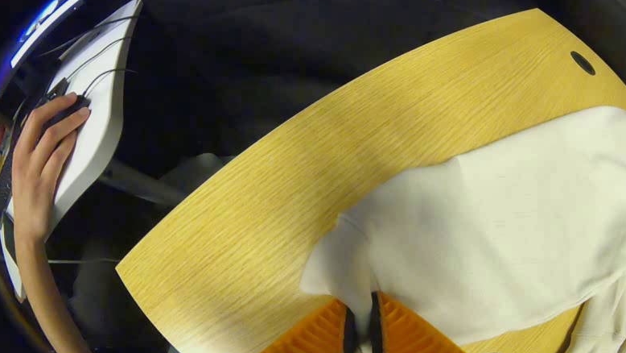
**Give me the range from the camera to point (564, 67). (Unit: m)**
0.189 m

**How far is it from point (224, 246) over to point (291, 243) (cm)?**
4.7 cm

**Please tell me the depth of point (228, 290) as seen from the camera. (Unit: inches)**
5.9 in

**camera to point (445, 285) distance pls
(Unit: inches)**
5.2 in

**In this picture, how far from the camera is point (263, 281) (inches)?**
5.9 in

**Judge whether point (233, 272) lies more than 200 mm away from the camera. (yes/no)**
No

